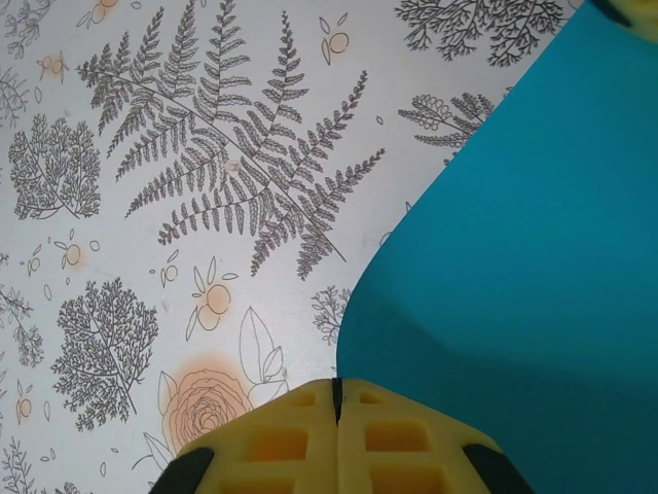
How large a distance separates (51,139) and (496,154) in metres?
0.200

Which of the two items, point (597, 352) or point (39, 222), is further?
point (39, 222)

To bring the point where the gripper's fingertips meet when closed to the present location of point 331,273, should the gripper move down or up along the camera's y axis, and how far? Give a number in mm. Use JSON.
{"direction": "up", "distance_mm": 27}

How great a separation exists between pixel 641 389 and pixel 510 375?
0.028 metres

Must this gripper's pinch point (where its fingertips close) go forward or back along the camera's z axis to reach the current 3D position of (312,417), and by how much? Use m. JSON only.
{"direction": "back", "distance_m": 0.021}

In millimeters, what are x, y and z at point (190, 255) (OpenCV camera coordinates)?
(-54, 3, 153)

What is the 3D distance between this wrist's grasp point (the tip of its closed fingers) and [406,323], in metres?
0.027

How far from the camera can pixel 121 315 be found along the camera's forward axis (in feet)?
0.534

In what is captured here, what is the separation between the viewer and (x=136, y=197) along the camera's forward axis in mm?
167

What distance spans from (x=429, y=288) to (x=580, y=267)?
3.7cm

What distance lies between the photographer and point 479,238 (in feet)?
0.343

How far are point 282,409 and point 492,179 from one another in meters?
0.076

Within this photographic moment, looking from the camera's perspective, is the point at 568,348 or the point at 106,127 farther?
the point at 106,127

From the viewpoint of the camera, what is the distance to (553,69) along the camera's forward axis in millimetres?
103

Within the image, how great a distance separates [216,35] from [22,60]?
12.5 cm

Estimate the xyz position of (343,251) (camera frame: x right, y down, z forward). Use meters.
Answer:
(0.004, 0.002, 0.130)

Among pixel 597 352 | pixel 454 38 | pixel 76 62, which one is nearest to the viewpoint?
pixel 597 352

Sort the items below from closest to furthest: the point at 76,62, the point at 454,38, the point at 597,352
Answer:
1. the point at 597,352
2. the point at 454,38
3. the point at 76,62

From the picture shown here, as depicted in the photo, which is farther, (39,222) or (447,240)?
(39,222)

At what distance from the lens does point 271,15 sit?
0.151 m

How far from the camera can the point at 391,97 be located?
12.9cm

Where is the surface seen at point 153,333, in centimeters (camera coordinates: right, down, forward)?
(-6.9, 3.4, 15.6)

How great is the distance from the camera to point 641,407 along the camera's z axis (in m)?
0.094

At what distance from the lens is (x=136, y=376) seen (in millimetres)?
157

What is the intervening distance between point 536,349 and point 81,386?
0.174 meters

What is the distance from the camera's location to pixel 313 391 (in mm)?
83

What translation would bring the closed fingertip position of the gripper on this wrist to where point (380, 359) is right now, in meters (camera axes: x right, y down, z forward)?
(0.012, -0.006, 0.013)
